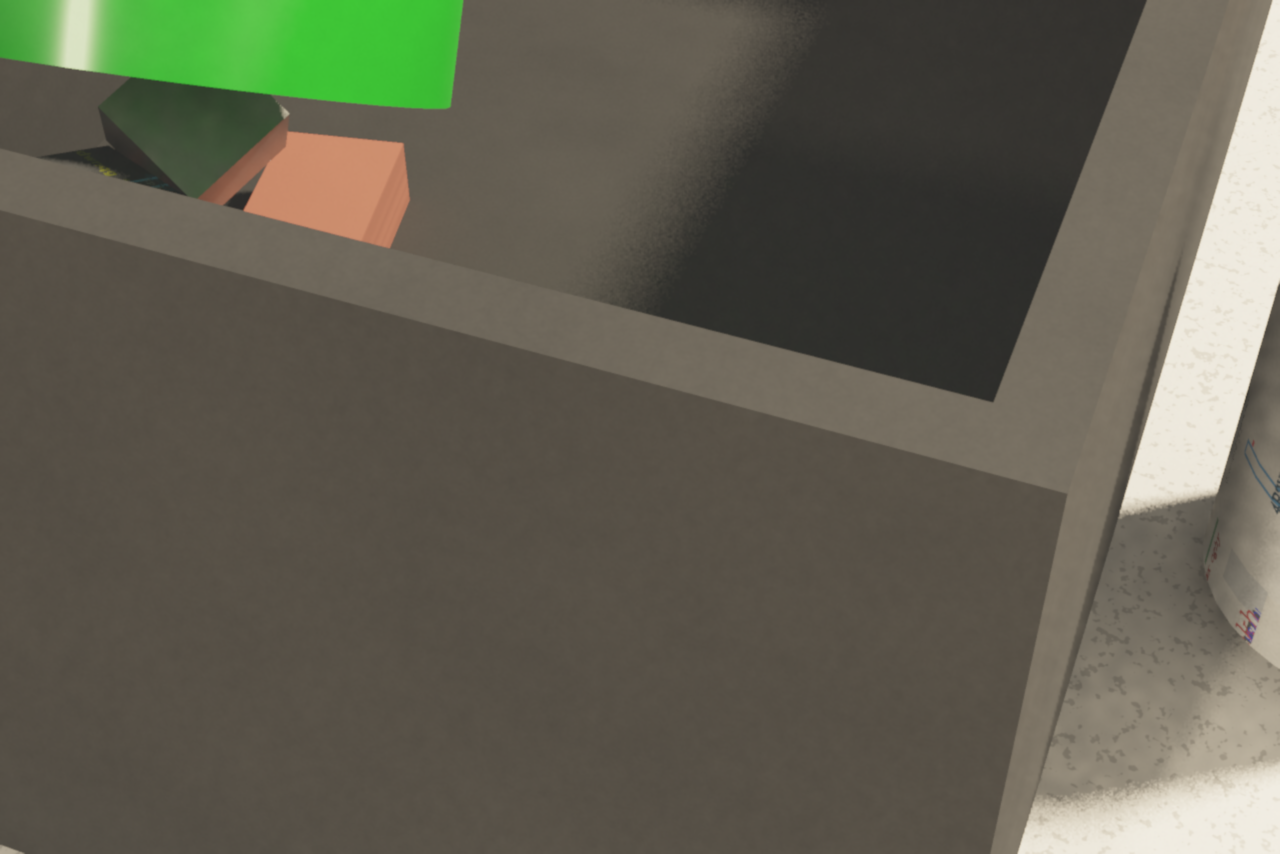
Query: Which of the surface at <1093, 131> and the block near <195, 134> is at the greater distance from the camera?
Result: I think the surface at <1093, 131>.
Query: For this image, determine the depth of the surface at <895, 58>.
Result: That's 56.6 centimetres.
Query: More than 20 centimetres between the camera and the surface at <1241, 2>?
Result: yes
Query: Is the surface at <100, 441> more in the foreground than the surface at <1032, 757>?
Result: yes
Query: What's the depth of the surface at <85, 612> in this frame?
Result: The camera is 30.9 centimetres from the surface at <85, 612>.
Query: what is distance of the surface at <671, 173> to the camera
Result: About 52.8 centimetres from the camera.
